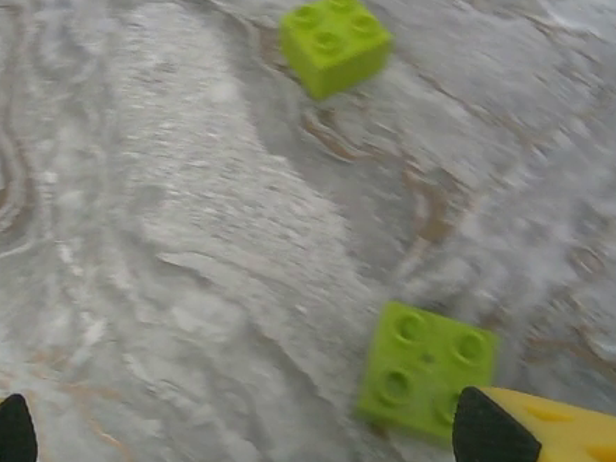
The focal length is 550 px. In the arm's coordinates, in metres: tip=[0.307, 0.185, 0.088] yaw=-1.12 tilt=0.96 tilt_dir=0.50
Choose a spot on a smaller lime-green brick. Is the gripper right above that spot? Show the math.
Smaller lime-green brick: pixel (424, 357)
Where the gripper would land: (262, 460)
Error right in the image ≈ 0.045 m
Error up in the image ≈ 0.022 m
Image right, in the arm's axes = (cos(yaw), sin(yaw)) = (cos(-1.12), sin(-1.12)) = (0.436, -0.900)
Image up, in the arm's axes = (-sin(yaw), cos(yaw)) = (0.900, 0.436)
Move = error right × image right + error up × image up = 0.045 × (0.436, -0.900) + 0.022 × (0.900, 0.436) = (0.039, -0.031) m
Target = tip + move = (0.307, 0.185) + (0.039, -0.031) = (0.346, 0.154) m
Length of the move = √(0.039² + (-0.031)²) = 0.050 m
Lined up (within 0.02 m)? 0.050 ≥ 0.02, so no
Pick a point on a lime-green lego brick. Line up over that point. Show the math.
Lime-green lego brick: pixel (335, 44)
Where the gripper would land: (262, 460)
Error right in the image ≈ 0.033 m
Error up in the image ≈ 0.135 m
Image right, in the arm's axes = (cos(yaw), sin(yaw)) = (cos(-1.12), sin(-1.12)) = (0.436, -0.900)
Image up, in the arm's axes = (-sin(yaw), cos(yaw)) = (0.900, 0.436)
Move = error right × image right + error up × image up = 0.033 × (0.436, -0.900) + 0.135 × (0.900, 0.436) = (0.136, 0.029) m
Target = tip + move = (0.307, 0.185) + (0.136, 0.029) = (0.443, 0.214) m
Length of the move = √(0.136² + 0.029²) = 0.139 m
Already lined up (within 0.02 m)? 0.139 ≥ 0.02, so no
